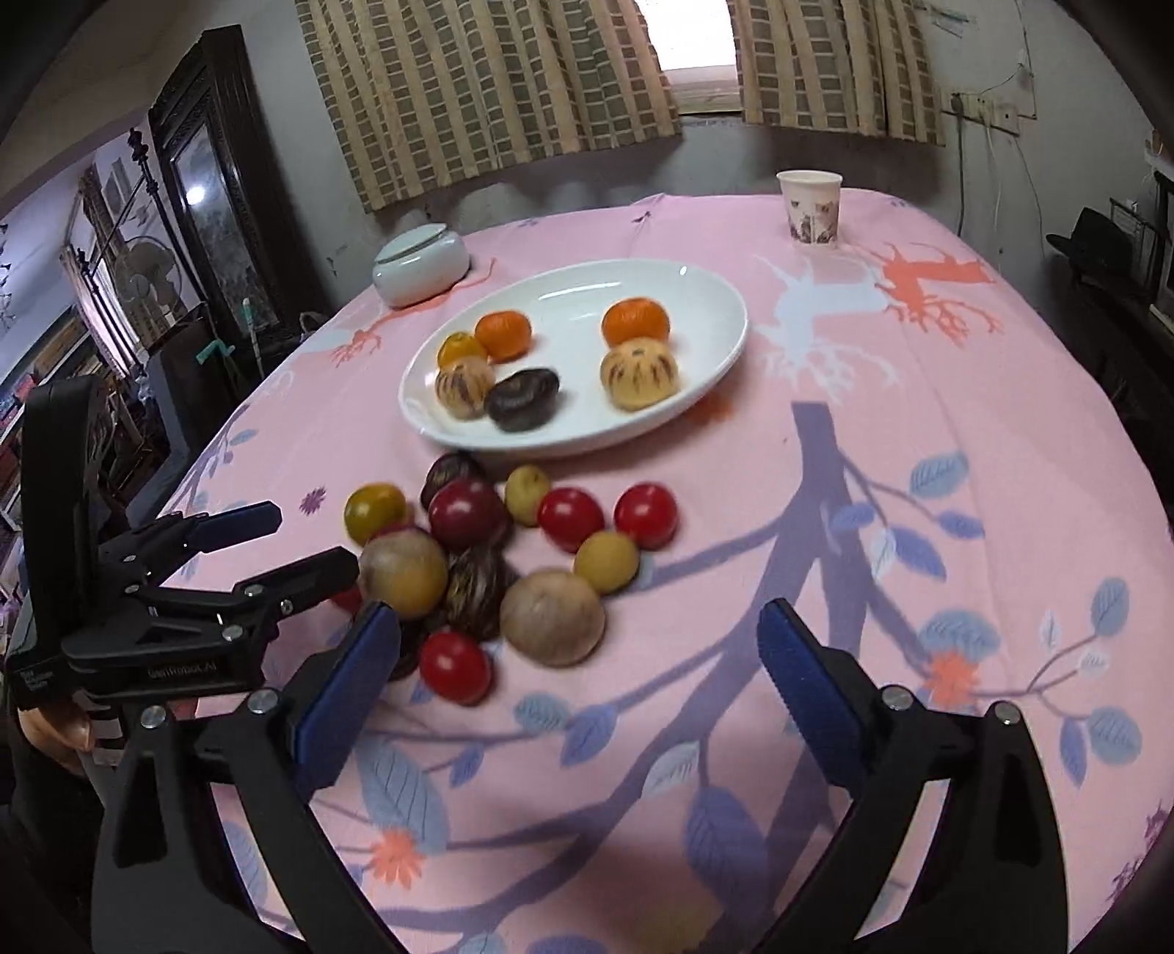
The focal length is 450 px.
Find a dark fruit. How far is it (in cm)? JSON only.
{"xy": [519, 402], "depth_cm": 26.7}
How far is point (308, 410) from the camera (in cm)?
40.6
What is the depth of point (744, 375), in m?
0.277
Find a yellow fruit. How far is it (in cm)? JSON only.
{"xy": [609, 558], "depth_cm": 18.7}
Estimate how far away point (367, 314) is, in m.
0.575
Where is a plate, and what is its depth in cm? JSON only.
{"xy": [564, 303], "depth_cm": 38.7}
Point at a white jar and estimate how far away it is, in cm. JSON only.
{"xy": [422, 263], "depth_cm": 51.1}
